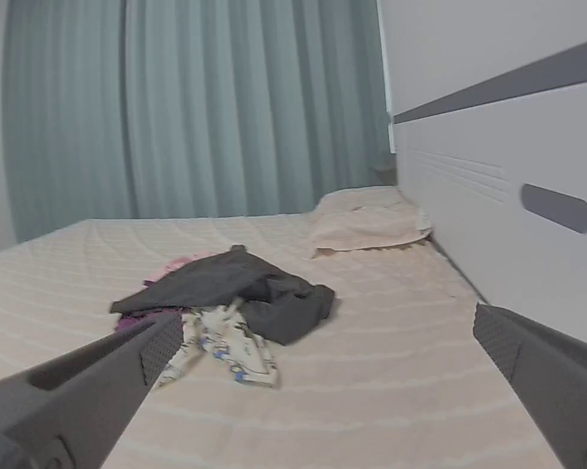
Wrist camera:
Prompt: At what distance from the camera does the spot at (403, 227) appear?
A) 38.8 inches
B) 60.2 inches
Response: A

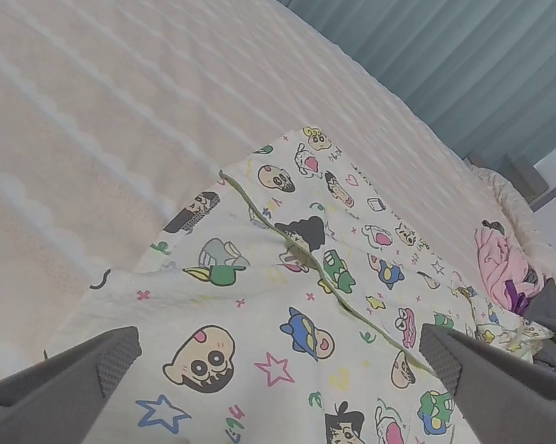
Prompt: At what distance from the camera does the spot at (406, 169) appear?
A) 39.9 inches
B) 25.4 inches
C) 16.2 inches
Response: B

